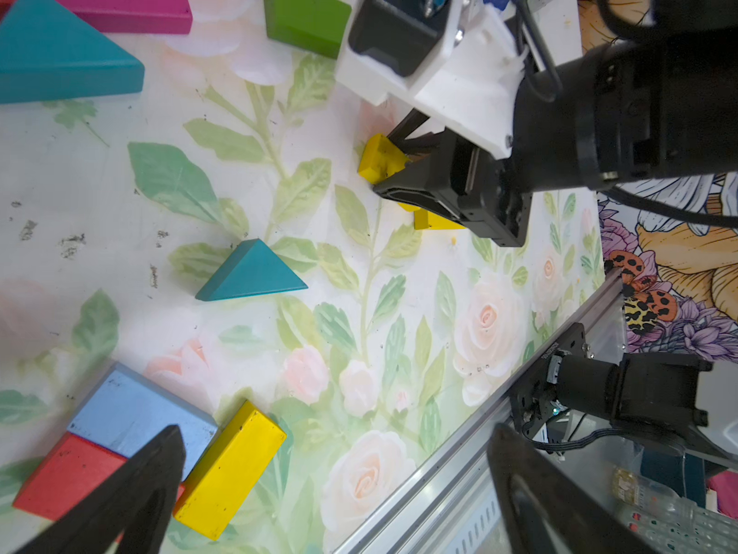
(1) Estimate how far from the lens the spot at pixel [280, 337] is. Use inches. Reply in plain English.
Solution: The camera is separated from the spot at pixel [280, 337] by 7.9 inches.
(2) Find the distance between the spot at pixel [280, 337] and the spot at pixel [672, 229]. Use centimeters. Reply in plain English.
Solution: The vector from the spot at pixel [280, 337] to the spot at pixel [672, 229] has a length of 66.8 centimeters.
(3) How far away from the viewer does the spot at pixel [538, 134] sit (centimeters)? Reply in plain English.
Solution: From the viewpoint of this photo, the spot at pixel [538, 134] is 16.2 centimeters away.
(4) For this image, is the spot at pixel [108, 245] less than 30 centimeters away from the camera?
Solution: yes
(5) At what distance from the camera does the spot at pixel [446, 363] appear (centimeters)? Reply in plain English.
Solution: From where the picture was taken, the spot at pixel [446, 363] is about 31.0 centimeters away.
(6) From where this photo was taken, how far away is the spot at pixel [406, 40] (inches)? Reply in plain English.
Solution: From the viewpoint of this photo, the spot at pixel [406, 40] is 4.6 inches away.
